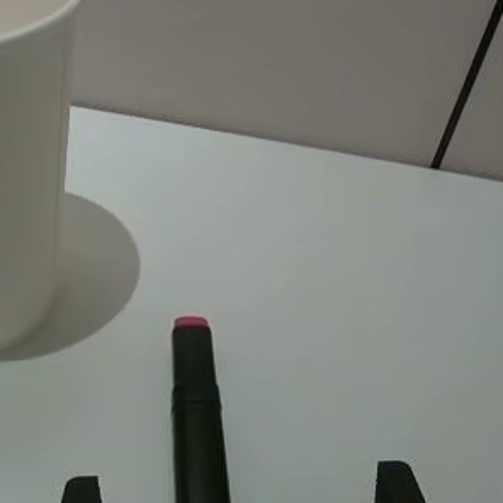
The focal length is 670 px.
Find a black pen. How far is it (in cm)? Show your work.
Position in the image: (203, 498)
Edge pixels: (175, 475), (226, 472)
Size in pixels = sqrt((226 - 175)^2 + (475 - 472)^2) = 51 px
Physical size: about 1.4 cm
Distance = focal length * physical size / size in pixels = 670 * 1.4 / 51 = 18.4 cm
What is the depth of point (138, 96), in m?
0.329
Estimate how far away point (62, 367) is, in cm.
23.1
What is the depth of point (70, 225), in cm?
28.2
